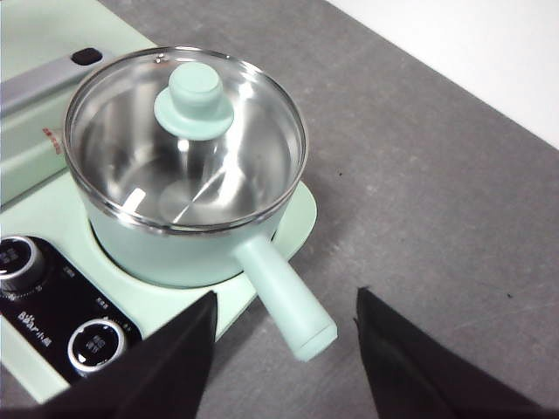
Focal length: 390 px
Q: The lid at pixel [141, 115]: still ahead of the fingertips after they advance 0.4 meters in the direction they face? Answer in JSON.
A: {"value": false}
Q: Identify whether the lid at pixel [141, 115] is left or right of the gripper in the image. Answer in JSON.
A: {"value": "left"}
